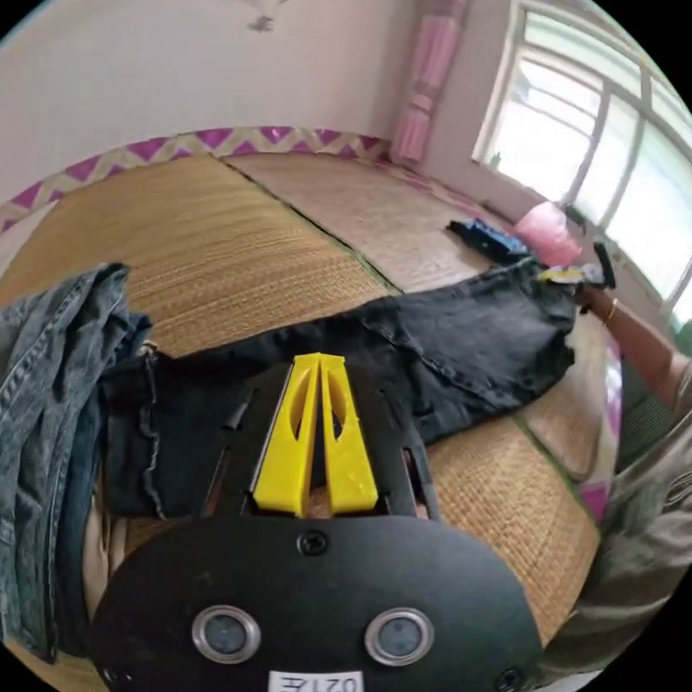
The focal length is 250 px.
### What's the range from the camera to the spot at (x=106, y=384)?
Around 0.216 m.

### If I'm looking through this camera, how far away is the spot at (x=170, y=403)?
Around 0.272 m.

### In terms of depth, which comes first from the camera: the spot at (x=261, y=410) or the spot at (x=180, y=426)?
The spot at (x=261, y=410).

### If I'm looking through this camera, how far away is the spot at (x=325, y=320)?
Around 0.420 m.

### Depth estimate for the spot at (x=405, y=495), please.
Around 0.062 m.

